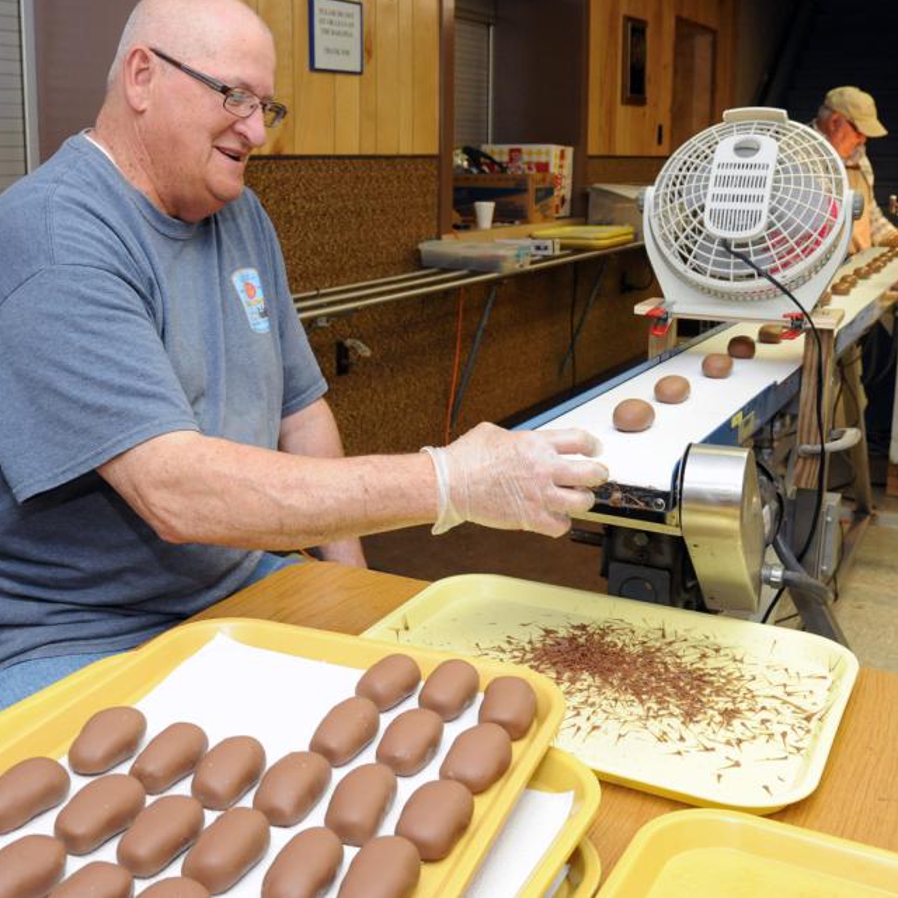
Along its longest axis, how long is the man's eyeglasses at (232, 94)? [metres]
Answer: 0.17 meters.
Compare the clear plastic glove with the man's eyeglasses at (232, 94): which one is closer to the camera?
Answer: The clear plastic glove.
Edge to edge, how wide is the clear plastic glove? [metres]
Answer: 0.09 meters.
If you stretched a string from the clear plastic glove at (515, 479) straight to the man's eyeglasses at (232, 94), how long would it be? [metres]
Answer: 0.59 meters.
